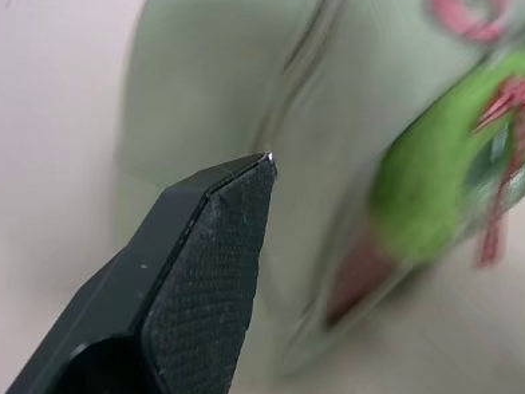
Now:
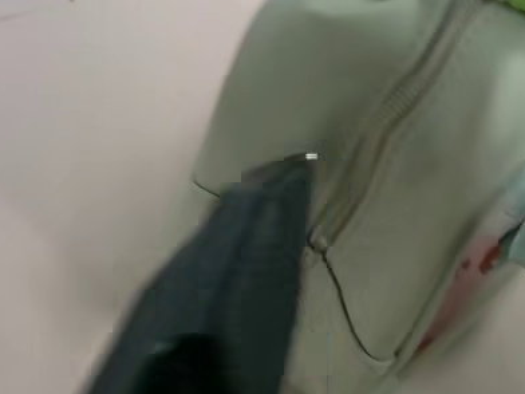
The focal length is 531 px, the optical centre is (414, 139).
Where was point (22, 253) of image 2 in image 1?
out of view
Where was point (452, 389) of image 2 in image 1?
[392, 341]
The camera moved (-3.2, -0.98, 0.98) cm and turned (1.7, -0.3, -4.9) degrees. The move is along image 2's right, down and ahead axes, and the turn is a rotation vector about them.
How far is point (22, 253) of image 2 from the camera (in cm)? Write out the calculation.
Same point in image 1: out of view, so can't triangulate
Depth ≈ 20.7 cm
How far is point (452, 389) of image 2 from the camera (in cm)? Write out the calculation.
Same point in image 1: (392, 341)
Lens distortion: small
With the camera's turn undone = (392, 341) rotated by (-1.7, 0.3, 4.9) degrees = (376, 357)
Shift in x = 376 - 452 = -76 px
Pixels from centre = 376 - 414 = -38 px
Depth = (focal length × move right - pixels from centre × move ahead) / shift = (531 × (-3.2) - (-38) × 0.98) / (-76) = (-1699.2 - (-37.24)) / (-76) = -1661.96 / (-76) = 21.9 cm
